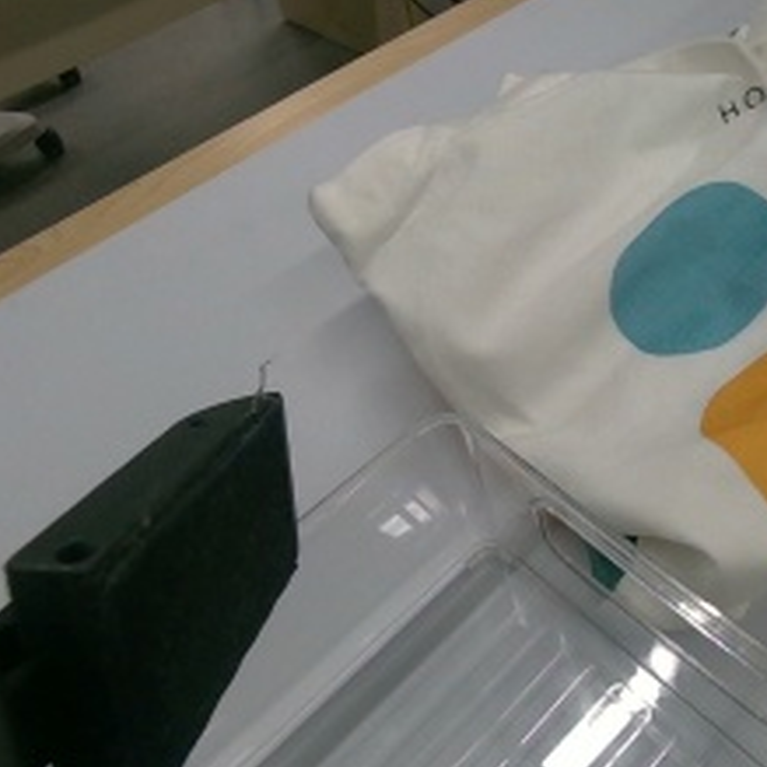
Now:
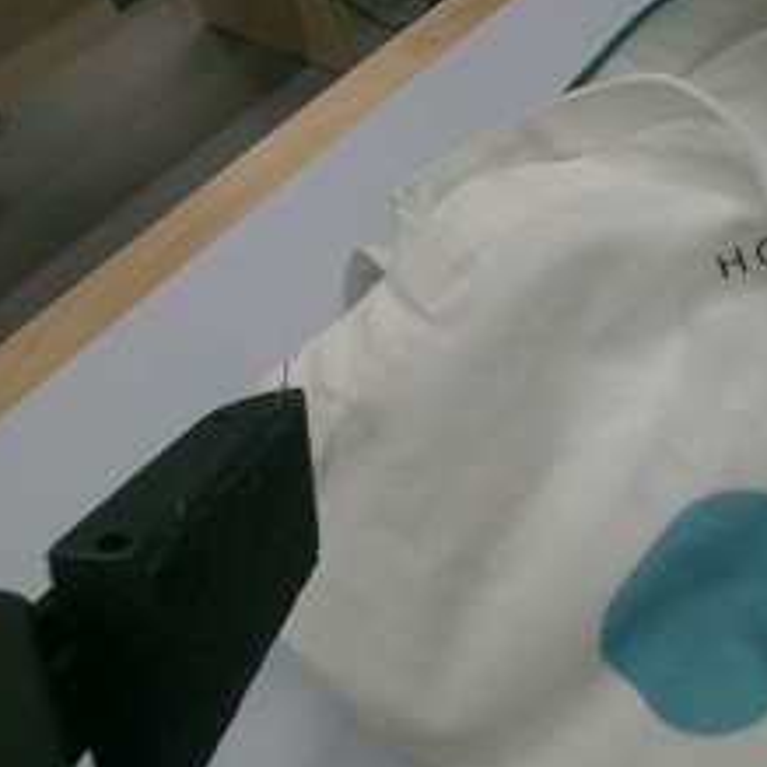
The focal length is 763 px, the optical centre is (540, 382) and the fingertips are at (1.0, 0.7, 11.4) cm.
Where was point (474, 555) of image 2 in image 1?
[527, 238]
